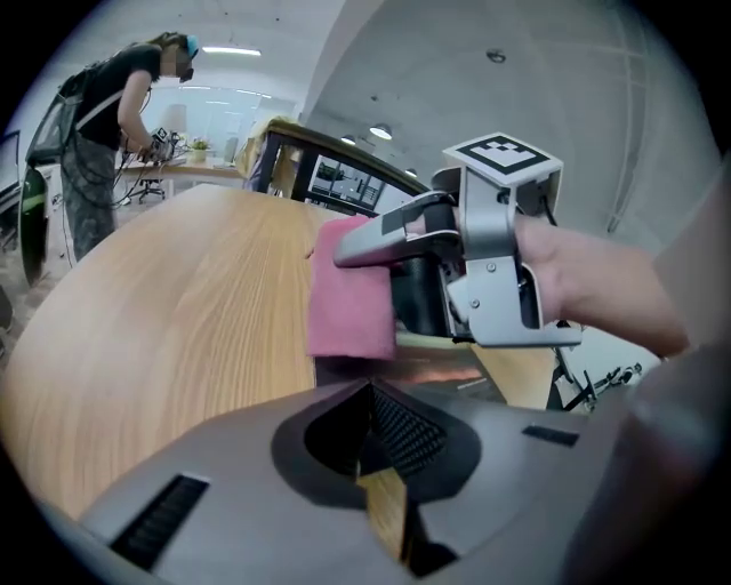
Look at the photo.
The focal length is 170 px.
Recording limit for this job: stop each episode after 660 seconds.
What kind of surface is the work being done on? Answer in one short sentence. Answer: The work is being done on a light brown wood-grain tabletop.
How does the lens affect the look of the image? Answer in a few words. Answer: Strong fisheye distortion with dark corners.
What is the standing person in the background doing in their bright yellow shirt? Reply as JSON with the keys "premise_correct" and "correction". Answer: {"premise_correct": false, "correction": "The standing person's shirt is black, not bright yellow; they are leaning over a desk."}
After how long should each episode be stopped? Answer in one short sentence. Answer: Each episode should be stopped after 660 seconds.
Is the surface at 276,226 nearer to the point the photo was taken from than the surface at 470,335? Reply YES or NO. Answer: NO.
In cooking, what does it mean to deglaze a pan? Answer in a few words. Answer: Loosening browned bits with liquid.
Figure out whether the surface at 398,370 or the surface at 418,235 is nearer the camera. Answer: the surface at 418,235
